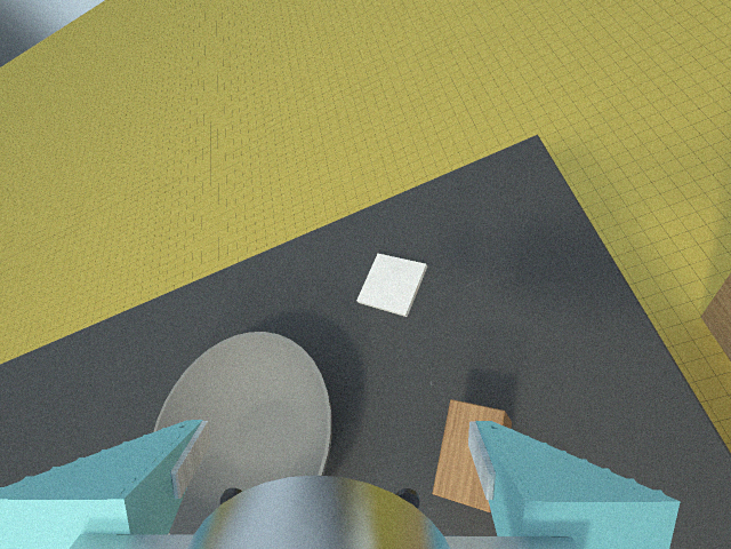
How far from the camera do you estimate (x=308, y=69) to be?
2.196 meters

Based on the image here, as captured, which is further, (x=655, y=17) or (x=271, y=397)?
(x=655, y=17)

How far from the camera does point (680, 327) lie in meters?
1.078

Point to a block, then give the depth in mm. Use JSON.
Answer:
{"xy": [457, 455], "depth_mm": 293}

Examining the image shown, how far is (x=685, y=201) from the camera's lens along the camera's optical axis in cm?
120.7

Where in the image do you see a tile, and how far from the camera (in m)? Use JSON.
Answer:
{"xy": [392, 284], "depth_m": 0.423}

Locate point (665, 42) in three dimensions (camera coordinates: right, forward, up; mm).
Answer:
(1003, 1463, 774)

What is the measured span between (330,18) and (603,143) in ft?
5.366

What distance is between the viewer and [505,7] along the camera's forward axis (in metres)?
1.844

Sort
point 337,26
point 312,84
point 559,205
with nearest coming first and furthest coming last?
point 559,205, point 312,84, point 337,26

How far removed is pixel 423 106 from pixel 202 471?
1657mm

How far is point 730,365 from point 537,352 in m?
0.973

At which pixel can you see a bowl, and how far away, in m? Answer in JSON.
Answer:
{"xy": [250, 419], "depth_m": 0.417}

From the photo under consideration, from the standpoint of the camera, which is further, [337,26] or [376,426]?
[337,26]

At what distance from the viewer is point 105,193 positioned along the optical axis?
240.9cm

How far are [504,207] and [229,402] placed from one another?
326 mm

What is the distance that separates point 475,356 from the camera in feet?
1.203

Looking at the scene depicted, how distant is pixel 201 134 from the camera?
2.306 meters

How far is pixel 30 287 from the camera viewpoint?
2276mm

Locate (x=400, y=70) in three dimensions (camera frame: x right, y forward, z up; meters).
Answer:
(0.153, 1.922, 0.896)
